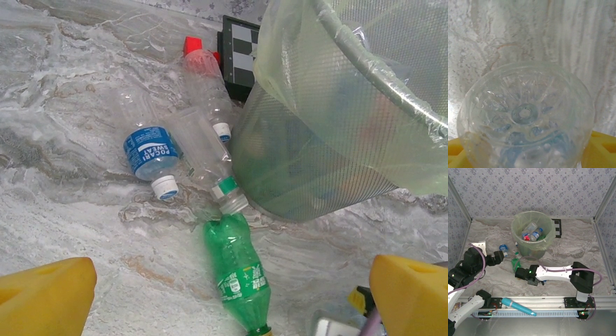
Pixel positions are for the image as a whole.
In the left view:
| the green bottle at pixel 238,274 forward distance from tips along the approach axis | 16.5 cm |
